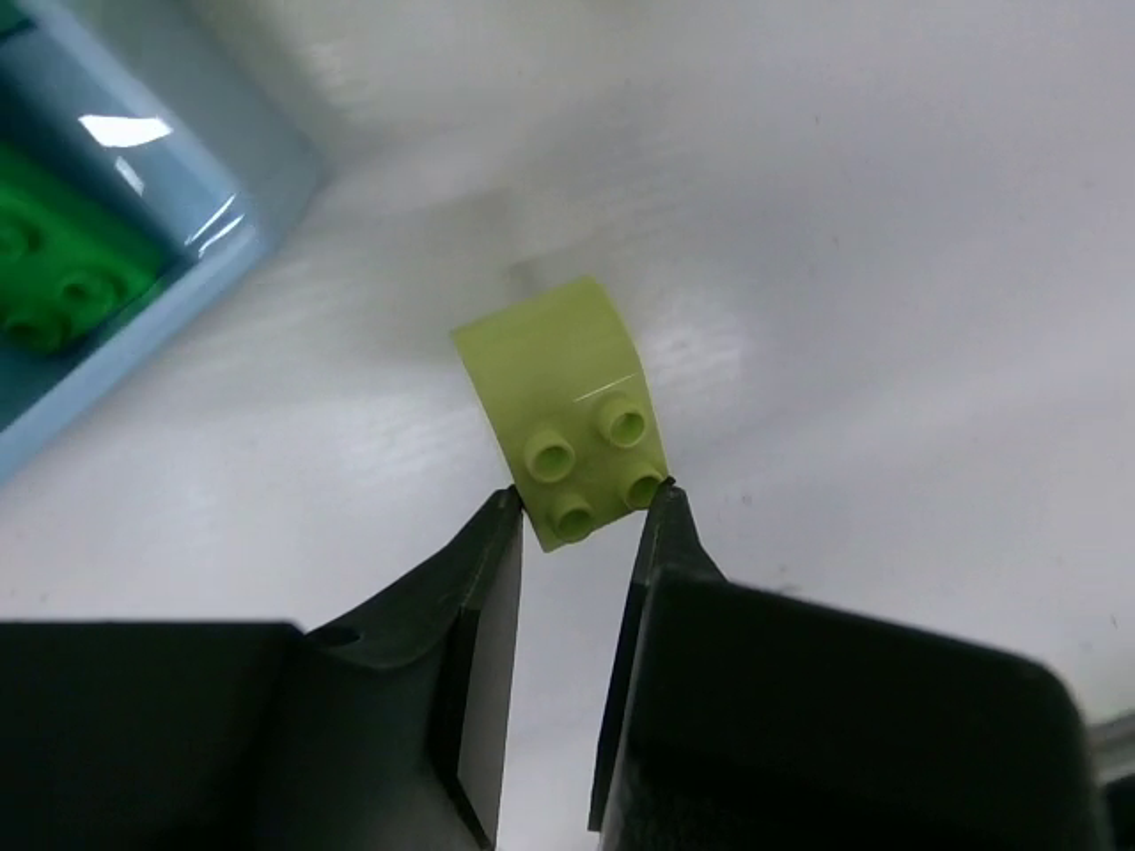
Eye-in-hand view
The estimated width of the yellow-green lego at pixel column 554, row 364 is 31 mm.
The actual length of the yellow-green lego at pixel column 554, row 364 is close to 49 mm.
